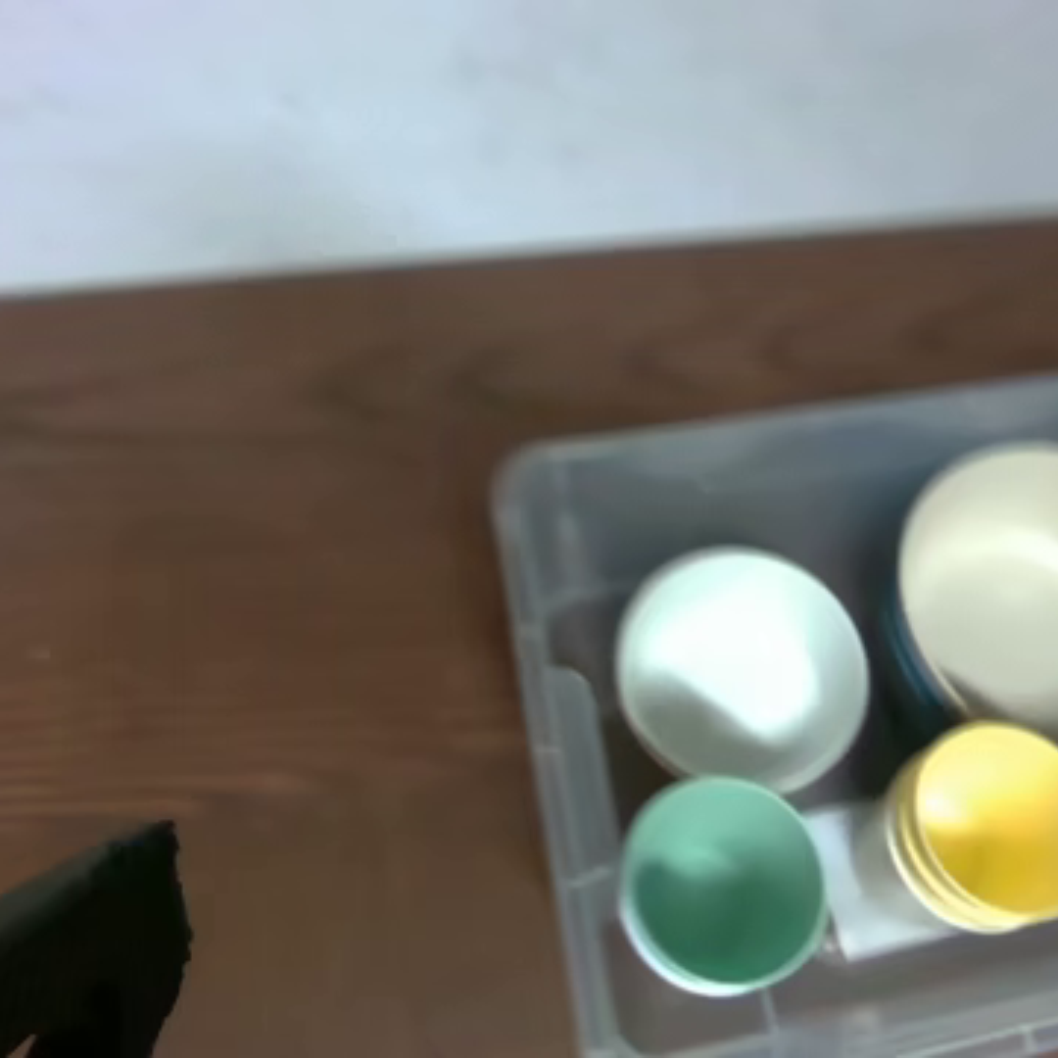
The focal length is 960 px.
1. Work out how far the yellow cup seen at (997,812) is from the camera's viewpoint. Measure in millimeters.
420 mm
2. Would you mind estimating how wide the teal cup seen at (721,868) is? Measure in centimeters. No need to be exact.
8 cm
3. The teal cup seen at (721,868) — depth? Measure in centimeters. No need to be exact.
39 cm
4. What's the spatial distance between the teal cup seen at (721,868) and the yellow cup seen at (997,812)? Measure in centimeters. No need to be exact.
13 cm
